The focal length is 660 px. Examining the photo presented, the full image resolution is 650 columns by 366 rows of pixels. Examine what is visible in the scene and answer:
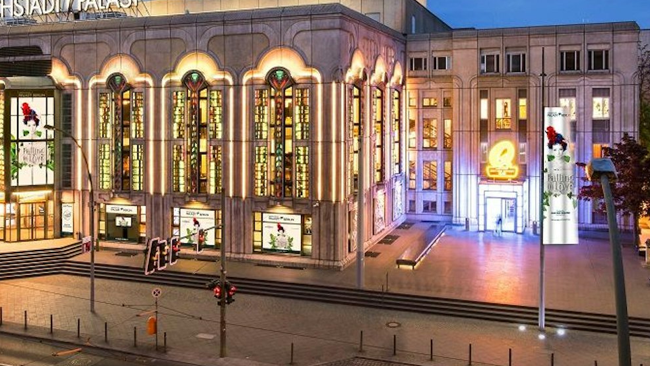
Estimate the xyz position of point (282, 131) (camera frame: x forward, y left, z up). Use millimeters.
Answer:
(45701, 2982, 3631)

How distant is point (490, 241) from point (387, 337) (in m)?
23.5

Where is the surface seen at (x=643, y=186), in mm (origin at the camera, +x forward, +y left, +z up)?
(45596, -21282, -166)

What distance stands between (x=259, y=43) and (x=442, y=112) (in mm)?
22113

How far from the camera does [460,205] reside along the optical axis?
60.1m

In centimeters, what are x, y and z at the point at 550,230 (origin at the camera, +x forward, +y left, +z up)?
(3224, -1066, -219)

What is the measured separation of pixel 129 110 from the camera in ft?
162

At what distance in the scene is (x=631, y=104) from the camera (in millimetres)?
56234

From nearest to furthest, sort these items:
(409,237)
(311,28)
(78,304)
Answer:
(78,304), (311,28), (409,237)

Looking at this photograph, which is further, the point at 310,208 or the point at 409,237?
the point at 409,237

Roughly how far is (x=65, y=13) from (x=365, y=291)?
36.0 meters

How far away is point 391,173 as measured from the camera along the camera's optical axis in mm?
56870

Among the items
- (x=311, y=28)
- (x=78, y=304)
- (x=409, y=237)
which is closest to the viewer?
(x=78, y=304)

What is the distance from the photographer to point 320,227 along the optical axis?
44.8m

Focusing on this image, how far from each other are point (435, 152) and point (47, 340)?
3935 centimetres

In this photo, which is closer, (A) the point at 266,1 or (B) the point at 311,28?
(B) the point at 311,28

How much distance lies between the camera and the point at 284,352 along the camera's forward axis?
1192 inches

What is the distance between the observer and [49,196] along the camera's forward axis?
169ft

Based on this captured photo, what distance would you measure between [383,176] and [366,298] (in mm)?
18300

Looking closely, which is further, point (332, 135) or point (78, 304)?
point (332, 135)

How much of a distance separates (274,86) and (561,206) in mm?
21420

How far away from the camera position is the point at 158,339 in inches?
1240

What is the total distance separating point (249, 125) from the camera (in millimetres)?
46322
